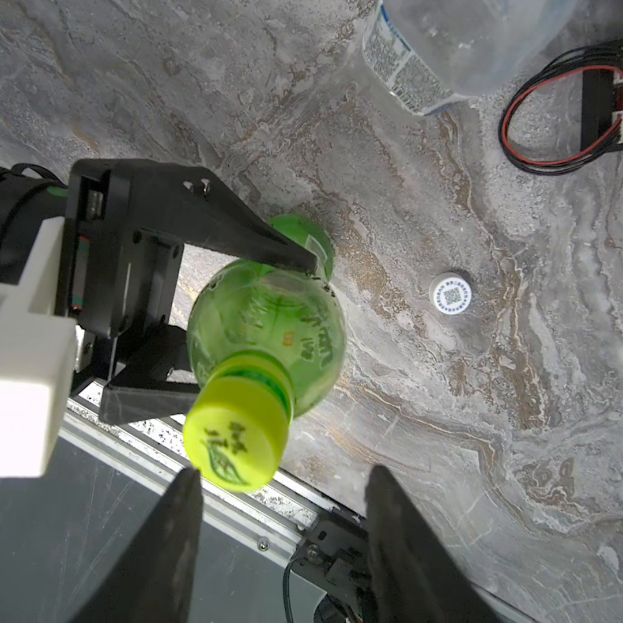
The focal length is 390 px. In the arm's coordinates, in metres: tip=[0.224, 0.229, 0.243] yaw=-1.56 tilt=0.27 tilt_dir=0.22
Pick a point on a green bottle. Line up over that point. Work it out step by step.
Green bottle: pixel (289, 301)
Going straight down, the gripper lands at: (291, 445)
Gap right in the image: about -0.003 m
Gap up in the image: about 0.028 m
Image right, in the arm's axes = (cos(yaw), sin(yaw)) = (cos(-1.56), sin(-1.56)) = (0.011, -1.000)
Image up, in the arm's axes = (-sin(yaw), cos(yaw)) = (1.000, 0.011)
Move = gap right * image right + gap up * image up = -0.003 * (0.011, -1.000) + 0.028 * (1.000, 0.011) = (0.028, 0.003) m
New position = tip + move = (0.224, 0.229) + (0.028, 0.003) = (0.252, 0.232) m
Distance to move = sqrt(0.028^2 + 0.003^2) = 0.028 m
Lined up before the move (within 0.02 m)? 0.028 >= 0.02, so no
